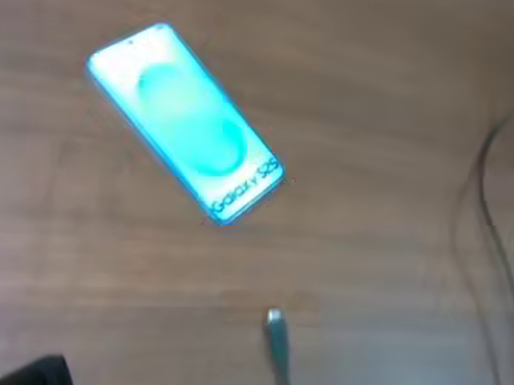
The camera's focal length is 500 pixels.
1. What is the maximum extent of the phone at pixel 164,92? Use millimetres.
Roughly 146 millimetres at its longest.
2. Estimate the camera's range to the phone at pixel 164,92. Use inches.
Around 13.7 inches.
